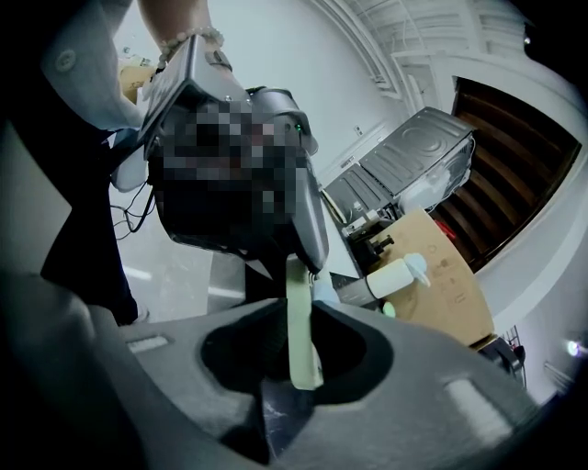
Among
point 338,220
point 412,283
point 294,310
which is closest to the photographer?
point 294,310

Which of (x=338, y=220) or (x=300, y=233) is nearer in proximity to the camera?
(x=300, y=233)

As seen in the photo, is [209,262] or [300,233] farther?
[209,262]

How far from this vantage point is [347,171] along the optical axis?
1.123m

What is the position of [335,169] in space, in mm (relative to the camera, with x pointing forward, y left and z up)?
(2819, -844, 1353)

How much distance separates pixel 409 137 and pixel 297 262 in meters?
1.309

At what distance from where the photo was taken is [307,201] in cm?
11.0

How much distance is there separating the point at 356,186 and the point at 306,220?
1.067m

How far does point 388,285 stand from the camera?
1.215 ft

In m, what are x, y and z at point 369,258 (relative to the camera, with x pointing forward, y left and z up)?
(0.452, -0.256, -0.095)

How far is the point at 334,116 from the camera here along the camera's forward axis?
195.2 cm

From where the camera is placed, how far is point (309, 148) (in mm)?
129

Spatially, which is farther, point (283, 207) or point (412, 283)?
point (412, 283)

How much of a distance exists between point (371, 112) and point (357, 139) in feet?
1.980

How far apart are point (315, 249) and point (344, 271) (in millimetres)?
296

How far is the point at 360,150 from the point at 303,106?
147.0 centimetres

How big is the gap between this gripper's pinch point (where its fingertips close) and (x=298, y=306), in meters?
0.024

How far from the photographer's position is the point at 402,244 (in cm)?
44.7

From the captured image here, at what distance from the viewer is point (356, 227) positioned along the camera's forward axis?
55.6cm

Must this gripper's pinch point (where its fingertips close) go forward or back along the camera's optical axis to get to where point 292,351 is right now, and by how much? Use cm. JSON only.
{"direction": "back", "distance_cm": 3.9}

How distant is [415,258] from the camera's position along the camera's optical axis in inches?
13.54

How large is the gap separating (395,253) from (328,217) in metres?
0.305

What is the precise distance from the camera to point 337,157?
2.603 metres

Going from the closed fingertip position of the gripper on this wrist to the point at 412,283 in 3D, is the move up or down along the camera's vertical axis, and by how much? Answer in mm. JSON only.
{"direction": "down", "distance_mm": 127}

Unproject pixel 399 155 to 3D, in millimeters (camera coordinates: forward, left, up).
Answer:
(805, -747, 555)

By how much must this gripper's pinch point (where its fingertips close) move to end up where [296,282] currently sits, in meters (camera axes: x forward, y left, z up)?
(0.006, -0.006, 0.010)

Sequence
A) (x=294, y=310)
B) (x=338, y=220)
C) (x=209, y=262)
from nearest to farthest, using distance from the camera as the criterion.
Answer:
(x=294, y=310)
(x=209, y=262)
(x=338, y=220)
